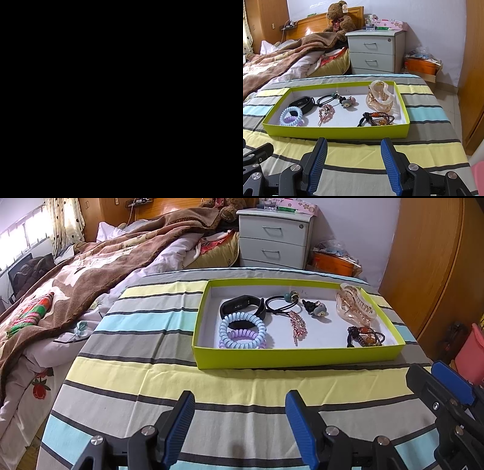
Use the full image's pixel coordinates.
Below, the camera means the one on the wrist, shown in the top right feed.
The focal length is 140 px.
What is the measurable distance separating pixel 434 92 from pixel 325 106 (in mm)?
1266

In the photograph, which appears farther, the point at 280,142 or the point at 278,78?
the point at 278,78

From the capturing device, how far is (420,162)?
0.17m

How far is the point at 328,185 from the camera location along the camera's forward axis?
0.15 m

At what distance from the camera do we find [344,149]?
20.8cm

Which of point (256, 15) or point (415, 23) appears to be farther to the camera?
point (256, 15)

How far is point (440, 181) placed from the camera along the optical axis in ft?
0.21

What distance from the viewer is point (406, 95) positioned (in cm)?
33.4

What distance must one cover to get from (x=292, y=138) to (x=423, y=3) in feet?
4.78

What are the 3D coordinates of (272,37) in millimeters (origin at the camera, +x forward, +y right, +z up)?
(1708, -1450, 1020)

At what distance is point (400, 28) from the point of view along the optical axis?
108.7 cm

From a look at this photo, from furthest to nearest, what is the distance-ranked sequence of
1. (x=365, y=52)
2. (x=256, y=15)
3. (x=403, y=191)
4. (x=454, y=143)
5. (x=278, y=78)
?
(x=256, y=15) → (x=365, y=52) → (x=278, y=78) → (x=454, y=143) → (x=403, y=191)

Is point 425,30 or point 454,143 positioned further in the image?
point 425,30

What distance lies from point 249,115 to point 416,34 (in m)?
1.43

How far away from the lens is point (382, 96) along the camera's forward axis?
0.891 ft

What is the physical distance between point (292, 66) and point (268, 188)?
0.84 m

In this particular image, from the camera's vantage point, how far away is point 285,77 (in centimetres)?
66.4

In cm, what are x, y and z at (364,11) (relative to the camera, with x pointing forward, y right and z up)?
(131.3, 3.2, 96.7)

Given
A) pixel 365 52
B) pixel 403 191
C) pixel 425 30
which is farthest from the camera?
pixel 425 30

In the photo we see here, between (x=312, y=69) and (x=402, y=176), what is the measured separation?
0.94 m

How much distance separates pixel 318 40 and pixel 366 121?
109.1 centimetres

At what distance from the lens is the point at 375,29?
3.687 ft

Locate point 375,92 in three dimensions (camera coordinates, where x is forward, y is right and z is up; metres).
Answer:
(0.275, 0.025, 0.011)
